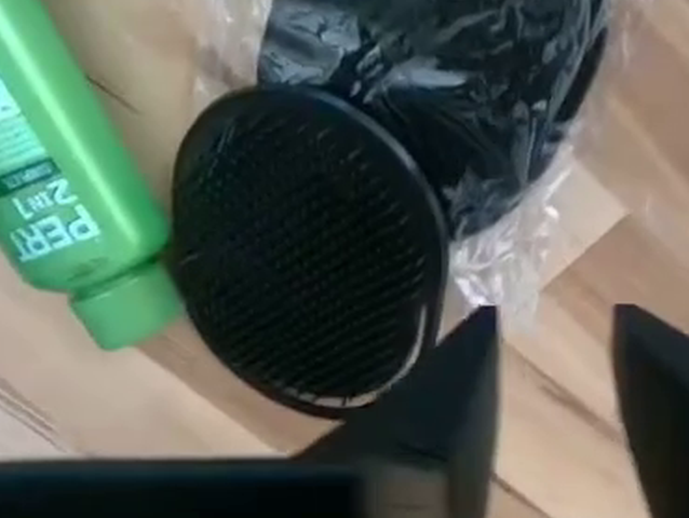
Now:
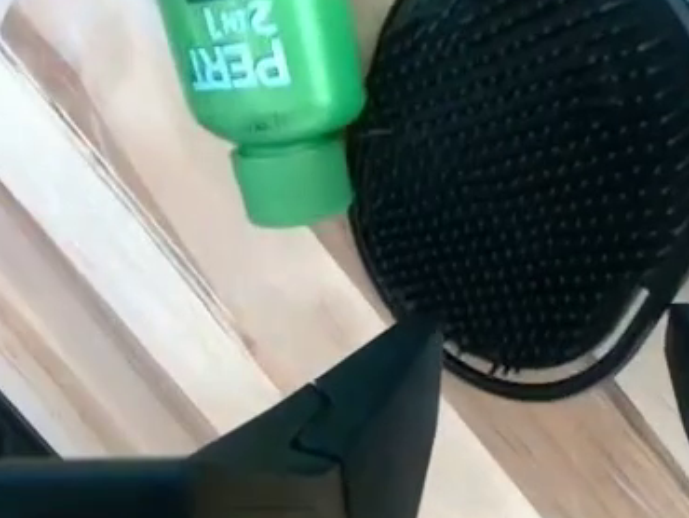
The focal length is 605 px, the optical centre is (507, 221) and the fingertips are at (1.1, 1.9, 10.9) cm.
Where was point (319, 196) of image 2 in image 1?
[154, 310]
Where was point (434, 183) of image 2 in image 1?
[249, 280]
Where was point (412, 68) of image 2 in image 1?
[203, 204]
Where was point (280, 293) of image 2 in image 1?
[112, 406]
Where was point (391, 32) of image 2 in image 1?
[180, 184]
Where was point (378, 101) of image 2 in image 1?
[185, 233]
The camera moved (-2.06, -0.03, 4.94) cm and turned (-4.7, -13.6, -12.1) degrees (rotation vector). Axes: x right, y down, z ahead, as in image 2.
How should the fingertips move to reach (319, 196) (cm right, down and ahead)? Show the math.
In image 1: (154, 310)
Lens distortion: too large to triangulate
Depth by eye ~ 11.6 cm
Right of the camera = (x - centre x) * depth / focal length = (319 - 507) * 11.6 / 605 = -3.6 cm
Down from the camera = (y - centre y) * depth / focal length = (196 - 221) * 11.6 / 605 = -0.5 cm
Offset = (right, down, depth) - fingertips = (-3.6, -0.5, 11.6) - (1.1, 1.9, 10.9) = (-4.7, -2.4, 0.7) cm
Would closing now pinch that exact spot? no
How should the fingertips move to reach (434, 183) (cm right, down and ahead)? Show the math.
In image 1: (249, 280)
Lens distortion: too large to triangulate
Depth by eye ~ 11.5 cm
Right of the camera = (x - centre x) * depth / focal length = (434 - 507) * 11.5 / 605 = -1.4 cm
Down from the camera = (y - centre y) * depth / focal length = (183 - 221) * 11.5 / 605 = -0.7 cm
Offset = (right, down, depth) - fingertips = (-1.4, -0.7, 11.5) - (1.1, 1.9, 10.9) = (-2.5, -2.6, 0.6) cm
Would closing now pinch that exact spot? no
